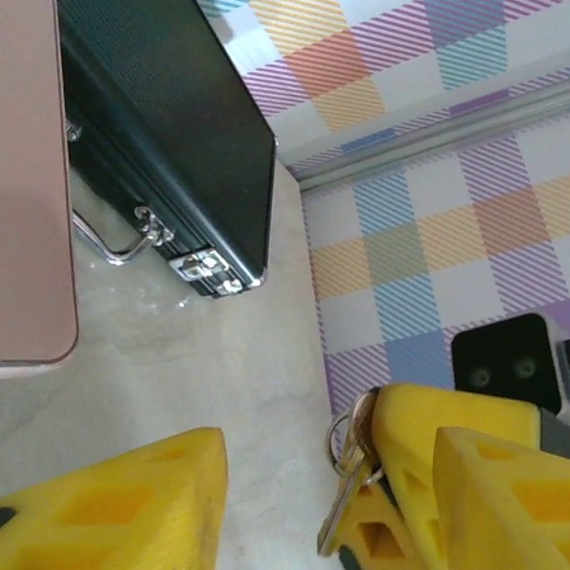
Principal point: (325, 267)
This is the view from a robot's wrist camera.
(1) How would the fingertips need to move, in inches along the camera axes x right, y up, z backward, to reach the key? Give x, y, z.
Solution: 0.1, -0.7, -0.7
